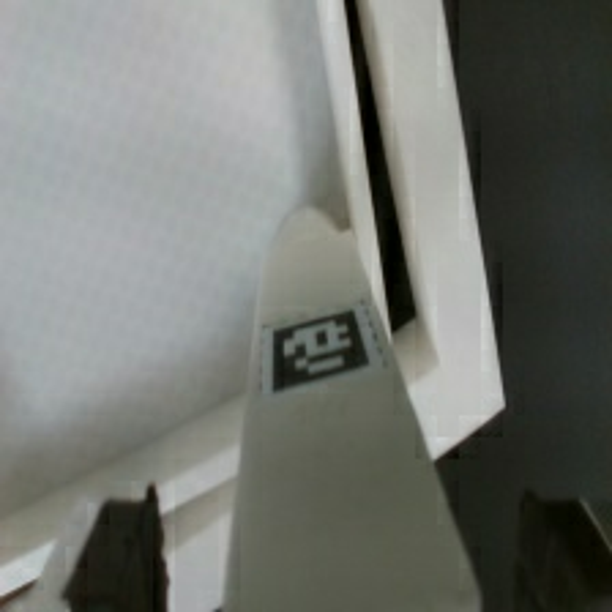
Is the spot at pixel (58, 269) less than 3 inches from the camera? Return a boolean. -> False
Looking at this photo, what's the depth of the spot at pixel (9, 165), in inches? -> 6.2 inches.
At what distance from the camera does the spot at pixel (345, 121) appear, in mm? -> 142 millimeters.
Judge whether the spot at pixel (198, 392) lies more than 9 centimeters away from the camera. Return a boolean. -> True
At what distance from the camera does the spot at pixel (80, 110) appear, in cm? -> 15.5 centimeters.
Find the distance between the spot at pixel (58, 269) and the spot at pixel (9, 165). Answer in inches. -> 1.0 inches.
